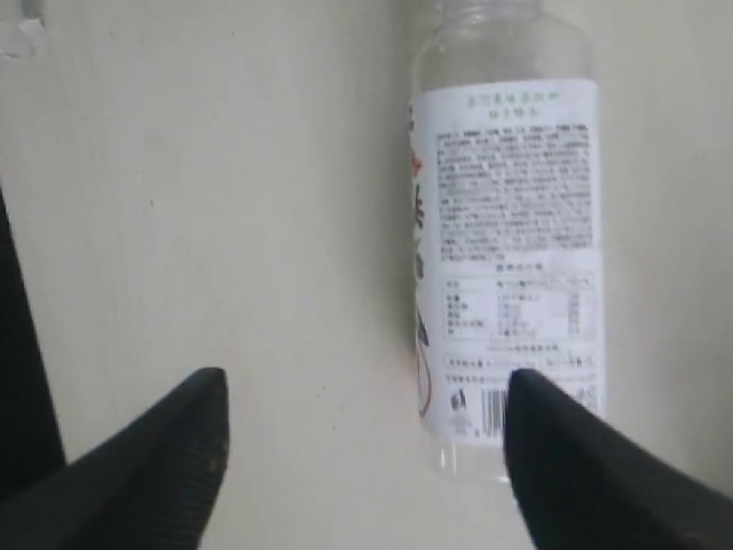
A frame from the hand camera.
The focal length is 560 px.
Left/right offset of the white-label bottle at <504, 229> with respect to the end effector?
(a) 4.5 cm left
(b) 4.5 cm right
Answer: b
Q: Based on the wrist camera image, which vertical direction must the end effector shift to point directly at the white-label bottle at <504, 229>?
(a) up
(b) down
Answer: a
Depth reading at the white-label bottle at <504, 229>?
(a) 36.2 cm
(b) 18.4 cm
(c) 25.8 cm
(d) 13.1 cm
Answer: b
